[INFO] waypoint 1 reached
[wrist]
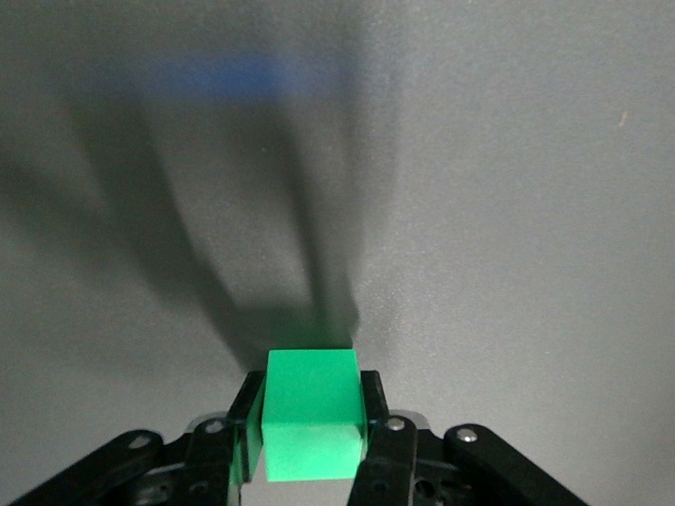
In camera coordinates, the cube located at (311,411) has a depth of 13.5 cm.
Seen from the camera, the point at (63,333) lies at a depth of 14.0 cm.
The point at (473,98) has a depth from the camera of 11.4 cm.
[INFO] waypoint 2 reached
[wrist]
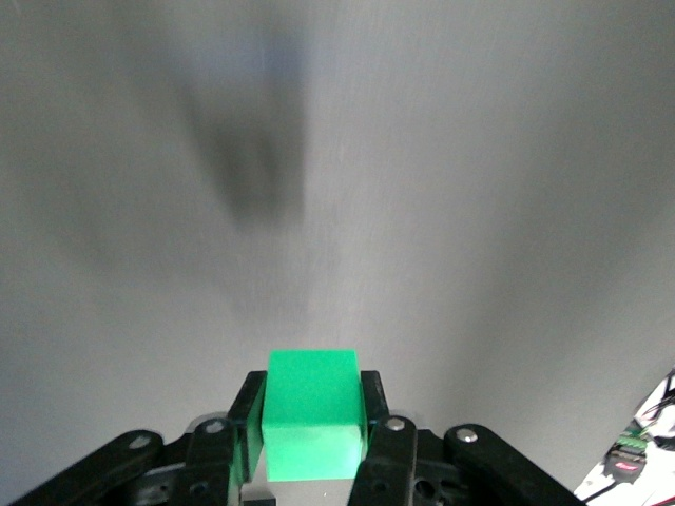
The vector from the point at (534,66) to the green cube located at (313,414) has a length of 17.6 cm.
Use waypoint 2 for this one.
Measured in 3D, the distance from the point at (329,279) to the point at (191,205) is 8.7 cm.
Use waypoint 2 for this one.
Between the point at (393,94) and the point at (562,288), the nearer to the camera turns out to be the point at (393,94).
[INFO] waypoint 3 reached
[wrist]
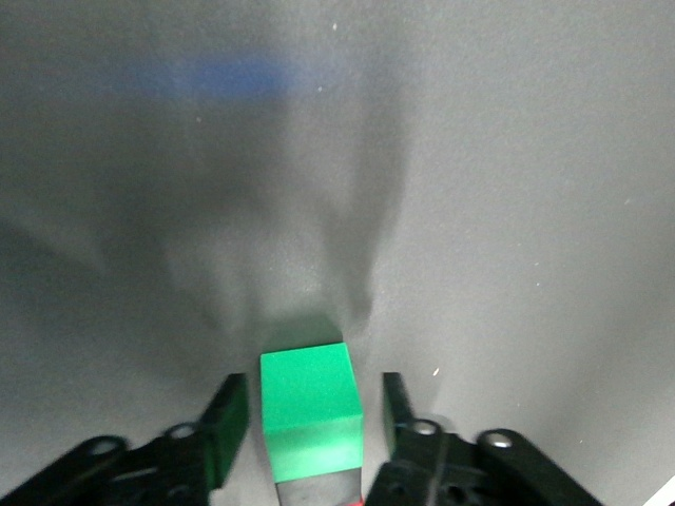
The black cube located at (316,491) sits 15.5 cm from the camera.
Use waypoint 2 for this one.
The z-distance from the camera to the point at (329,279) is 24.0 cm.
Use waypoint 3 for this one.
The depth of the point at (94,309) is 13.4 cm.
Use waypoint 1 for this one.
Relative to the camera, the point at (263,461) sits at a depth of 19.6 cm.
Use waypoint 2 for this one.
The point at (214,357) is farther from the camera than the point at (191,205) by 6.4 cm.
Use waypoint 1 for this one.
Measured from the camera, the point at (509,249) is 14.5 cm away.
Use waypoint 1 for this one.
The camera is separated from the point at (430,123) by 11.7 cm.
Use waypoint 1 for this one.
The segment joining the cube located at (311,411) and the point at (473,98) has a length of 10.8 cm.
